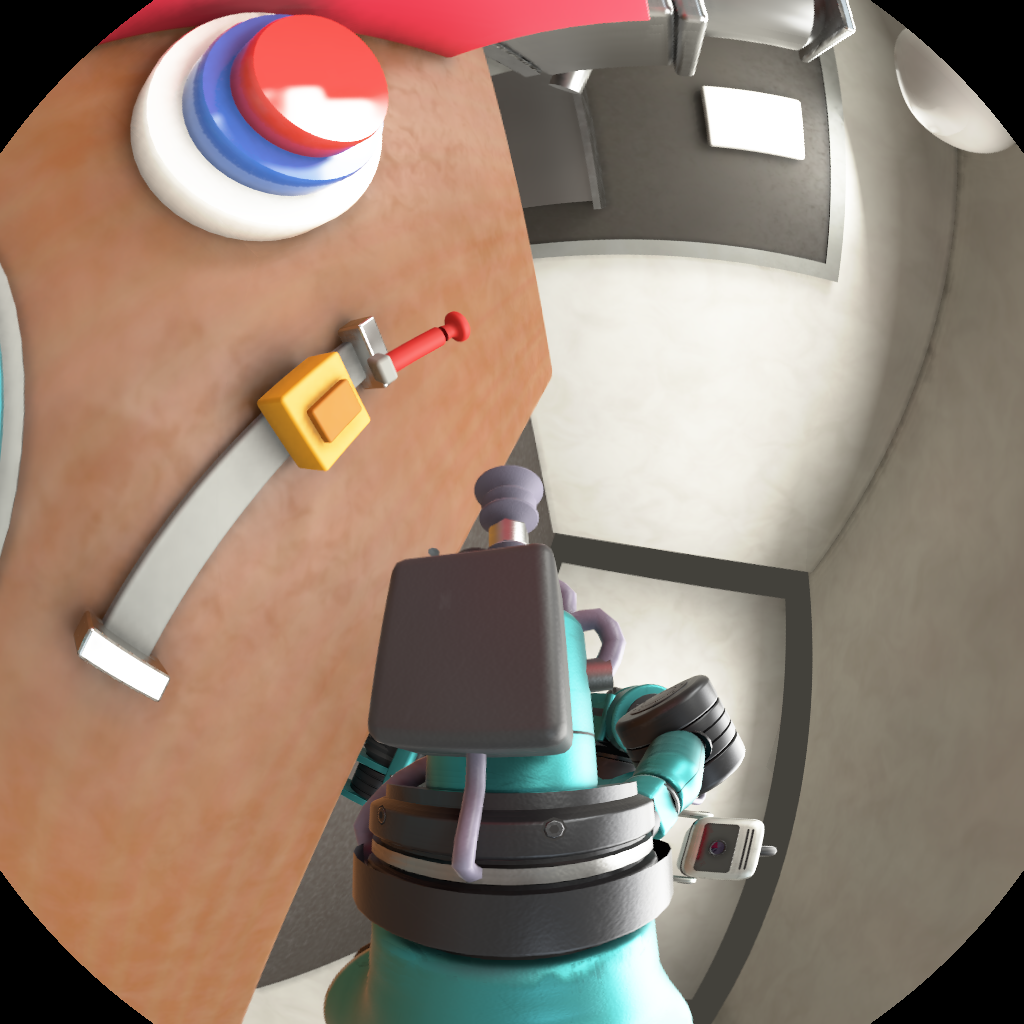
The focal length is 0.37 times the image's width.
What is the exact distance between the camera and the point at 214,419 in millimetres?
176

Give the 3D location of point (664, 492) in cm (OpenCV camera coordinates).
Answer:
(144.3, -18.4, 336.4)

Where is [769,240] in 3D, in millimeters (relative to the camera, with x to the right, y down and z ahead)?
(1489, -1570, 1410)

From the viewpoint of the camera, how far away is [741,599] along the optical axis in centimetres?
419.5

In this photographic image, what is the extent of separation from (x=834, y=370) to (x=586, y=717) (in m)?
3.025

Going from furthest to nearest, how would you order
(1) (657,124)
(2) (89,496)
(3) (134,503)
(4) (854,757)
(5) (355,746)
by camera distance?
(4) (854,757), (1) (657,124), (5) (355,746), (3) (134,503), (2) (89,496)

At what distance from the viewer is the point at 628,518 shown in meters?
3.827

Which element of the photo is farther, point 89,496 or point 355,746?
point 355,746

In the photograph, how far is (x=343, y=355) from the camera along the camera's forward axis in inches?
9.94

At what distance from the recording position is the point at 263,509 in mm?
223

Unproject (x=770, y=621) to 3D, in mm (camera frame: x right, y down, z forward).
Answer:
(3300, 1398, 3885)

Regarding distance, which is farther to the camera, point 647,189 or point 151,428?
point 647,189

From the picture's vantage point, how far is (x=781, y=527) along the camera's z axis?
3.070 m

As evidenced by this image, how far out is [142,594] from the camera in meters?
0.132

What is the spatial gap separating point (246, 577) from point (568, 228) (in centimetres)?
249.3

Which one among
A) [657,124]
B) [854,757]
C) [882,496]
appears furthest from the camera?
[882,496]

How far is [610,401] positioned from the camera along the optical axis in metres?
2.848

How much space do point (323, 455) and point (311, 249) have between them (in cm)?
16.4

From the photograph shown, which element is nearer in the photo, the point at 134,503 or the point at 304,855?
the point at 134,503

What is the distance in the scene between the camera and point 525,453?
327.8cm

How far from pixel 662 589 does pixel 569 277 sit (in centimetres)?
387.0

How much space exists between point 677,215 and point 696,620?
13.986ft

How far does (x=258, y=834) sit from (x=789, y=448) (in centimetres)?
344.6
